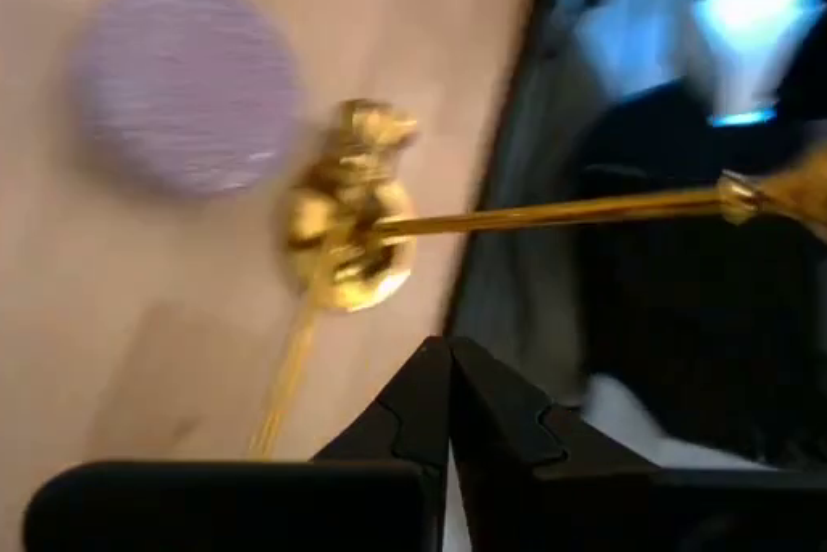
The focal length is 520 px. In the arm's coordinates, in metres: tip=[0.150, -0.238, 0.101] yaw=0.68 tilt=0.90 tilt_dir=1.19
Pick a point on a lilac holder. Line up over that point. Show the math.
Lilac holder: pixel (182, 78)
Going straight down, the gripper lands at: (189, 332)
Error right in the image ≈ -0.023 m
Error up in the image ≈ 0.075 m
Image right, in the arm's axes = (cos(yaw), sin(yaw)) = (cos(0.68), sin(0.68)) = (0.778, 0.629)
Image up, in the arm's axes = (-sin(yaw), cos(yaw)) = (-0.629, 0.778)
Move = error right × image right + error up × image up = -0.023 × (0.778, 0.629) + 0.075 × (-0.629, 0.778) = (-0.065, 0.044) m
Goal = tip + move = (0.150, -0.238) + (-0.065, 0.044) = (0.085, -0.194) m
Distance to move = √((-0.065)² + 0.044²) = 0.078 m
Lined up to begin with (within 0.02 m)? 0.078 ≥ 0.02, so no
